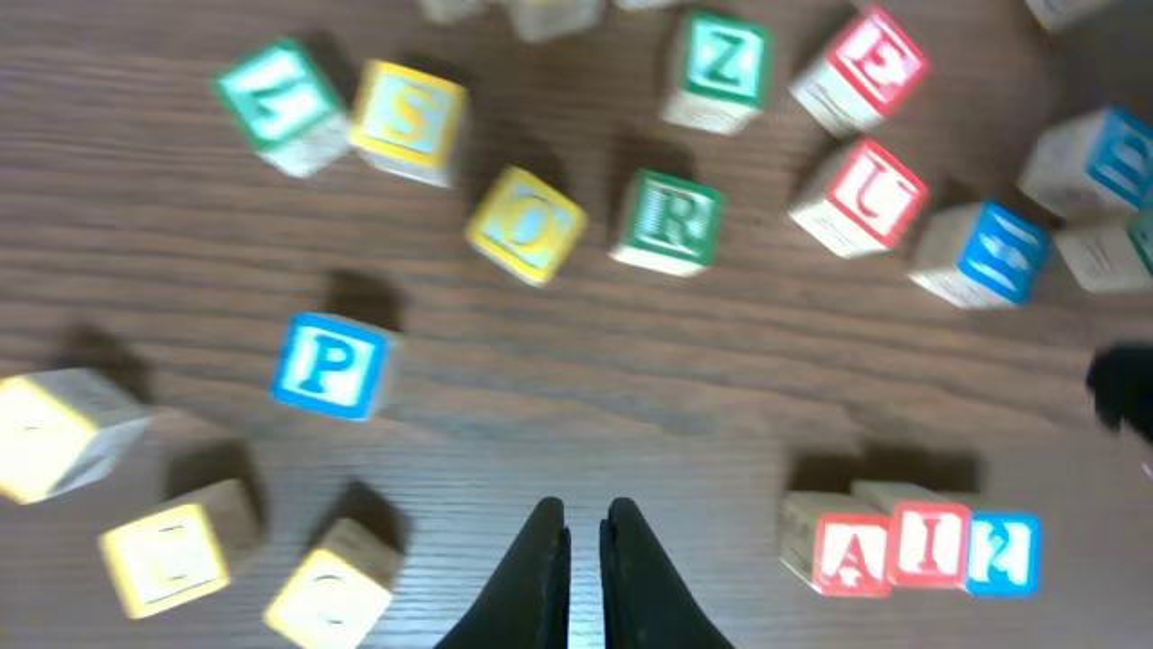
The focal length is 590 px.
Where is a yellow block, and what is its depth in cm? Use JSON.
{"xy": [526, 226], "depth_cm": 20.0}
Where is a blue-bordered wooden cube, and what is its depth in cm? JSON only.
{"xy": [343, 352], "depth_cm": 19.2}
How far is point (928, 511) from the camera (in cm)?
21.8
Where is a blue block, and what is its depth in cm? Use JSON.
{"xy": [1006, 534], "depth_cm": 22.1}
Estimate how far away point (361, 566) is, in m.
0.198
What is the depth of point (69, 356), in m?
0.211
